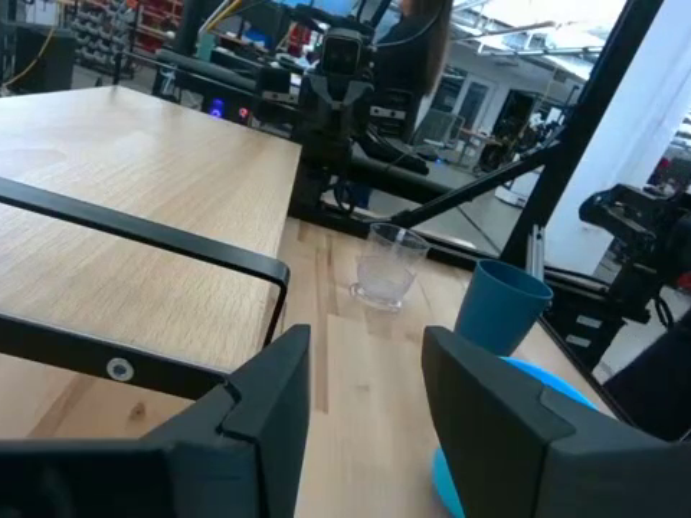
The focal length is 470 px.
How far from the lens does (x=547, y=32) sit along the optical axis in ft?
13.014

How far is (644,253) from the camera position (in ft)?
2.640

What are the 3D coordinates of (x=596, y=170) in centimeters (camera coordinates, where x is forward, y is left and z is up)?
(393.1, -207.2, 73.2)

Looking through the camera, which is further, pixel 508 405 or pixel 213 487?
pixel 508 405

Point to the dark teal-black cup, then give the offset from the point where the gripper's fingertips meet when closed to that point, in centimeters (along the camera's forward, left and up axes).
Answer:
[504, 305], offset (37.8, -15.8, -2.8)

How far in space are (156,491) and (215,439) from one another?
0.073 feet

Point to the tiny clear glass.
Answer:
(387, 266)

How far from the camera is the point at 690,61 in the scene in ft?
11.484

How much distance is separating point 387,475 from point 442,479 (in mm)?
37

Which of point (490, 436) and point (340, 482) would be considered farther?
point (340, 482)

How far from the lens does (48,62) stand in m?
3.106

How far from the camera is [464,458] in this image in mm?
83

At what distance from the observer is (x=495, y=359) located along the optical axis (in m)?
0.085

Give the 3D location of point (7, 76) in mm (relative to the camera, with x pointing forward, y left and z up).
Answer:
(2947, 2215, 1194)

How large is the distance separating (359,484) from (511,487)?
0.263 metres

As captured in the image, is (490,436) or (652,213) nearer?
(490,436)

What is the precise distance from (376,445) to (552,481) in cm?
30.3

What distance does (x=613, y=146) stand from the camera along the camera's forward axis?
3.832 m

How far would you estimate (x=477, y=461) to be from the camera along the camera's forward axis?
78mm
